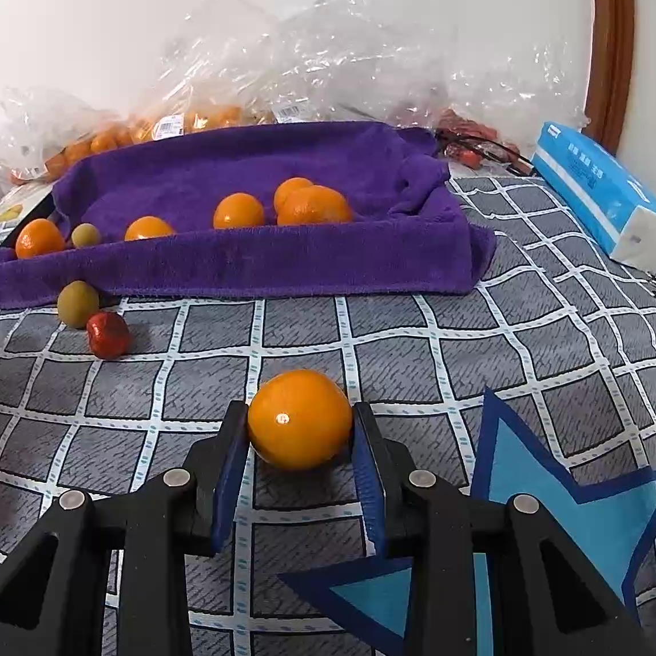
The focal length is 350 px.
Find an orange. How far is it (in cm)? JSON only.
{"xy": [300, 416], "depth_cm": 10.1}
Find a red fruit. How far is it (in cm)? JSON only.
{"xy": [107, 328], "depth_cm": 15.4}
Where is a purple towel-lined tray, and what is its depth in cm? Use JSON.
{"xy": [408, 238], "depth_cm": 16.8}
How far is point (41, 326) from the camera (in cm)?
18.0
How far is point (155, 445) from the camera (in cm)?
12.9
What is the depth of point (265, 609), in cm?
8.2
